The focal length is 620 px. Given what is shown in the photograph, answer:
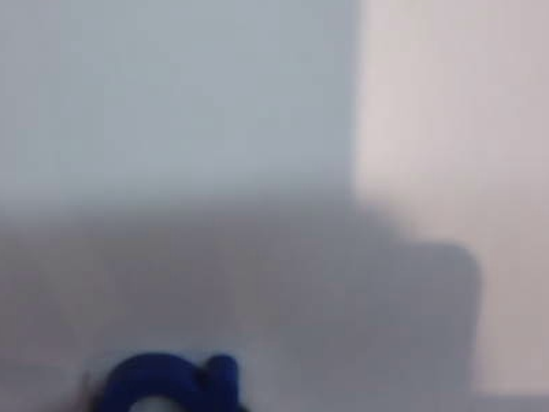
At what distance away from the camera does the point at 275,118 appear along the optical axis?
86 millimetres

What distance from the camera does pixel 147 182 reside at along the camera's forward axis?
8.7 centimetres

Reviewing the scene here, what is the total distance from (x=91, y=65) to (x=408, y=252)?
5.3 cm

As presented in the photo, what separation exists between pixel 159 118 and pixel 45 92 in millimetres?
16

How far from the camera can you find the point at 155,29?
81mm

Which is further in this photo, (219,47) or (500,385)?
(500,385)

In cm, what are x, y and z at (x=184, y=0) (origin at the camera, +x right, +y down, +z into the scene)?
(-1.2, -2.7, 8.0)

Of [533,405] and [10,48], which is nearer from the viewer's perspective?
[10,48]

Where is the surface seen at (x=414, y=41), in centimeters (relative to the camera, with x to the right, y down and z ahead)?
(1.9, -2.2, 8.5)

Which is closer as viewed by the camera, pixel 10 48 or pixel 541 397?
pixel 10 48

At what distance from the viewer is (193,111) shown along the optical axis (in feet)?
0.278

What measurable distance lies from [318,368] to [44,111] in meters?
0.057

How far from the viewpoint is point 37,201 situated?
87 millimetres

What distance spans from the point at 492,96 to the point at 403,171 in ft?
0.051

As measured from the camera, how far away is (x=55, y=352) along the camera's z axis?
0.311ft

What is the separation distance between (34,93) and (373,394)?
69 mm

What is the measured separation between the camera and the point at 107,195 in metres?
0.088

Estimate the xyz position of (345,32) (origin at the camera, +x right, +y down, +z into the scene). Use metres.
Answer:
(0.009, -0.023, 0.083)

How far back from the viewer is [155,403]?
96mm

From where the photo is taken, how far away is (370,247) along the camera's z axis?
0.094 metres
